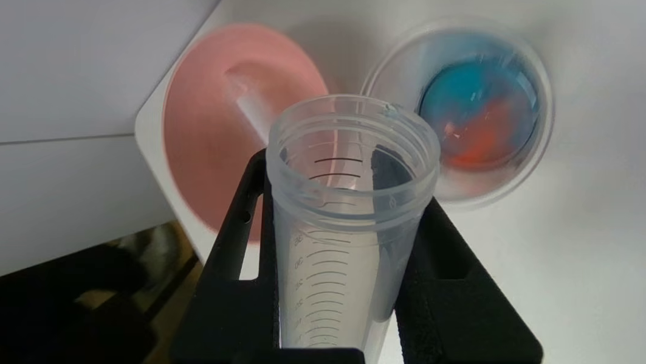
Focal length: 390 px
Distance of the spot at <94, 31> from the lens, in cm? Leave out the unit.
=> 28.1
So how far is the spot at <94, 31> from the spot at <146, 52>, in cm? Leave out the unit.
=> 5.9
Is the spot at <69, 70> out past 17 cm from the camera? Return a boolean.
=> True
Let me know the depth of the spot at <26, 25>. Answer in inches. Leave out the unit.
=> 9.5
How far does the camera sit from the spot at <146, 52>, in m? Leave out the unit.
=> 0.338
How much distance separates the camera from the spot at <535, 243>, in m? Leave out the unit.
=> 0.259
